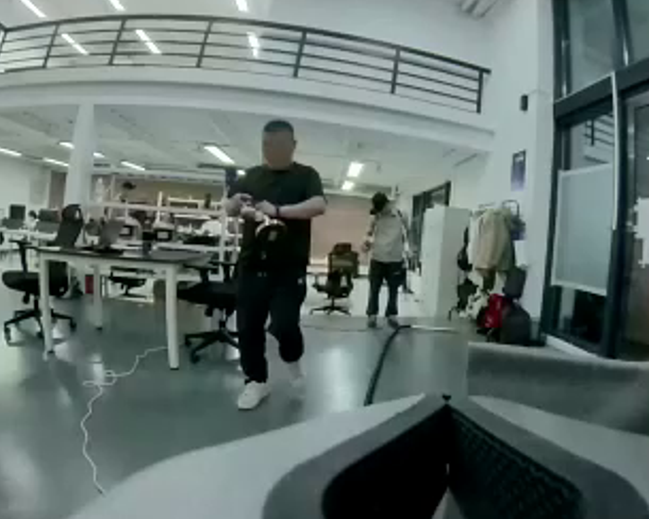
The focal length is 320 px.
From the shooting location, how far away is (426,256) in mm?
4986

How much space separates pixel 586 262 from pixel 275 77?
13.594 feet

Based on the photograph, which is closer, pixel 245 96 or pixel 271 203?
pixel 271 203

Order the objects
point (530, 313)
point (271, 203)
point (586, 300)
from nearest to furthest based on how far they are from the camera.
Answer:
1. point (271, 203)
2. point (586, 300)
3. point (530, 313)

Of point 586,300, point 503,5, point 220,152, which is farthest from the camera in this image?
point 220,152

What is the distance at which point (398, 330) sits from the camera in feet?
11.480

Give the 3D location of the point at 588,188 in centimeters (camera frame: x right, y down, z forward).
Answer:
(255.8, -71.7, 239.5)

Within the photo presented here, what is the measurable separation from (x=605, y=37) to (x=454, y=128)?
2237 mm

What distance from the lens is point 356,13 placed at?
4.012 metres

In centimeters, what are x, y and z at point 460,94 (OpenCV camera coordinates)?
(187.0, -247.6, 407.8)

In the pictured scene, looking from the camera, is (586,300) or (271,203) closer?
(271,203)

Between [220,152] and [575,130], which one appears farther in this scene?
[220,152]

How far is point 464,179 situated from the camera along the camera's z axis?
4975 millimetres

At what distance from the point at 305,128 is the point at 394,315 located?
2.793 metres

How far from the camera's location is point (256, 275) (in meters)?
1.889

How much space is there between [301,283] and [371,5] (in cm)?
446.7

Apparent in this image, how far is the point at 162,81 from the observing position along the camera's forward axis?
380.7cm

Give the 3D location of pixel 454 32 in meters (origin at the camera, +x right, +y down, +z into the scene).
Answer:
(1.756, -3.543, 3.994)

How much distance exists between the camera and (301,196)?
183.6cm

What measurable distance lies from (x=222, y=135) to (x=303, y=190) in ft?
12.860

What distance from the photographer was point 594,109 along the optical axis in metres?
2.255

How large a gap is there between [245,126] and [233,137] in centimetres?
72.3

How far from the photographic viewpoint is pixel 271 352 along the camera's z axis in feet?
9.235
